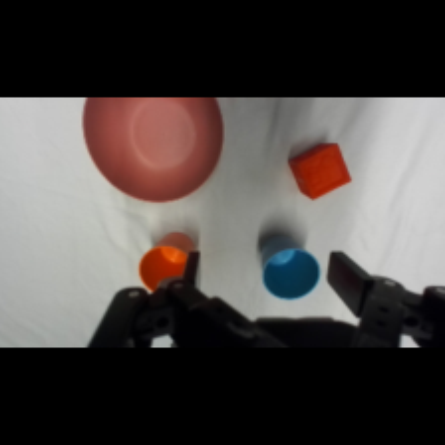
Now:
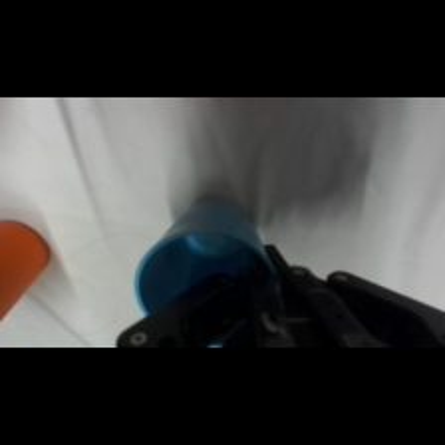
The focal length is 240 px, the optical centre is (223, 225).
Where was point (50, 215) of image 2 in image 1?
[204, 233]
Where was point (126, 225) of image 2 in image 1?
[241, 243]
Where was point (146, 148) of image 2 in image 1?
[264, 210]
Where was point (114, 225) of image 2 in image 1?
[235, 242]
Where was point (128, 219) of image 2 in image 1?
[243, 241]
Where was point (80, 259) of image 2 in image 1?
[209, 257]
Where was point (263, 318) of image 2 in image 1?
on the gripper
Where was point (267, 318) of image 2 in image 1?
on the gripper
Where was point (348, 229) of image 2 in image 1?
hidden
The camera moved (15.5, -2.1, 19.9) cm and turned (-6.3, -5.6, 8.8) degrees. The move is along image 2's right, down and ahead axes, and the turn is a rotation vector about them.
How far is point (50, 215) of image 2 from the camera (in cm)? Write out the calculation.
Match in image 1: (204, 233)
Lens distortion: small
With the camera's turn undone = (204, 233) rotated by (6.3, 5.6, -8.8) degrees = (227, 208)
Parallax in x = 227 - 50 = 177 px
Pixels from centre = 227 - 223 = 4 px
Depth = (focal length × move right - pixels from centre × move ahead) / parallax = (240 × 15.5 - 4 × 19.9) / 177 = (3720 - 79.6) / 177 = 3640.4 / 177 = 20.6 cm
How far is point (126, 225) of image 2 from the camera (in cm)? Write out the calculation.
Match in image 1: (241, 243)
Lens distortion: small
With the camera's turn undone = (241, 243) rotated by (6.3, 5.6, -8.8) degrees = (265, 212)
Parallax in x = 265 - 126 = 139 px
Pixels from centre = 265 - 223 = 42 px
Depth = (focal length × move right - pixels from centre × move ahead) / parallax = (240 × 15.5 - 42 × 19.9) / 139 = (3720 - 835.8) / 139 = 2884.2 / 139 = 20.7 cm
